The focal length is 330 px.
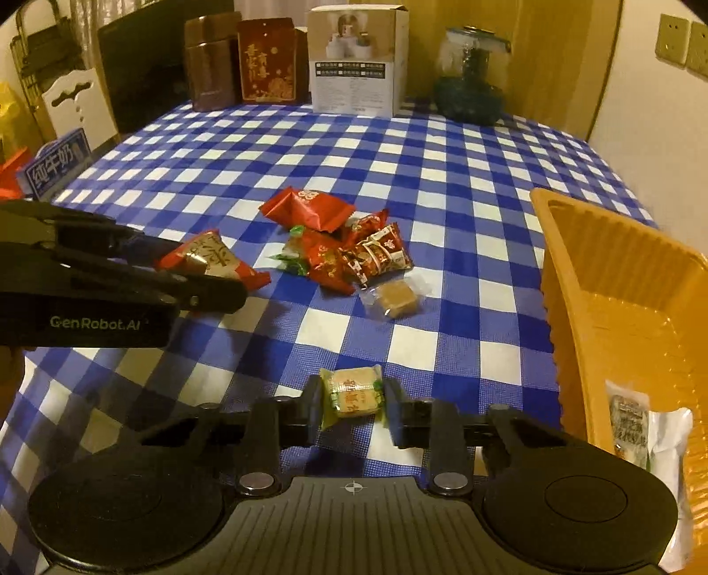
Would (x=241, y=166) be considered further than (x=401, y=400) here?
Yes

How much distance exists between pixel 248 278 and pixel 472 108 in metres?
0.46

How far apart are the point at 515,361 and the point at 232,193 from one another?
11.57 inches

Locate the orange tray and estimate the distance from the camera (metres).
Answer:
(575, 283), 0.140 metres

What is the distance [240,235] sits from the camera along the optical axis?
26.4 cm

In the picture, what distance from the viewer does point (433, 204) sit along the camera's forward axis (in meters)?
0.30

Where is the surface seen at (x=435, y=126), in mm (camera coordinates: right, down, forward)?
(126, -271, 437)

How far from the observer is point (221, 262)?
0.569 feet

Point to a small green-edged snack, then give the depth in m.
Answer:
[354, 391], 0.144 m

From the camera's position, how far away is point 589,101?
43.8cm

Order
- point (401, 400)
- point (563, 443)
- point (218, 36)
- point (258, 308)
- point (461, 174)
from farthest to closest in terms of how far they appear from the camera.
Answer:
point (218, 36), point (461, 174), point (258, 308), point (401, 400), point (563, 443)

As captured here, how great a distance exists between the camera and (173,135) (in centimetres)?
43.6

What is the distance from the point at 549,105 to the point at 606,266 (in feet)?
1.60

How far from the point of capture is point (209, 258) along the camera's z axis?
0.558ft

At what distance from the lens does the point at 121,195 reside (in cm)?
31.6

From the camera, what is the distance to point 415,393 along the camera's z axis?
0.573 feet

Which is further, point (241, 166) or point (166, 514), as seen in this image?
point (241, 166)

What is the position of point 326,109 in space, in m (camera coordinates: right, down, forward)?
(-0.041, -0.320, 0.472)

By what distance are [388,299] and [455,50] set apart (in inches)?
17.54
